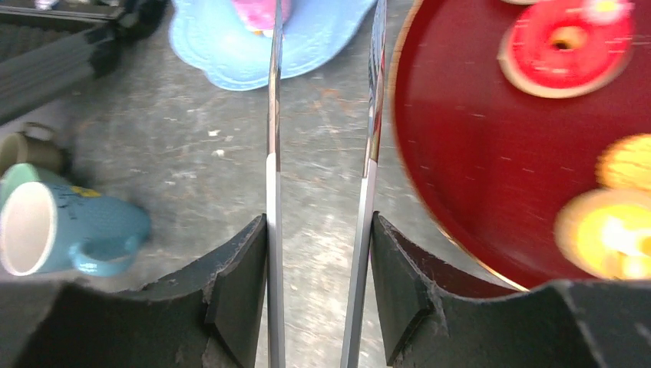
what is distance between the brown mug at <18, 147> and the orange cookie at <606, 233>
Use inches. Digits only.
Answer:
23.3
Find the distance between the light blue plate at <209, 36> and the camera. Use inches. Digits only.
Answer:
14.4
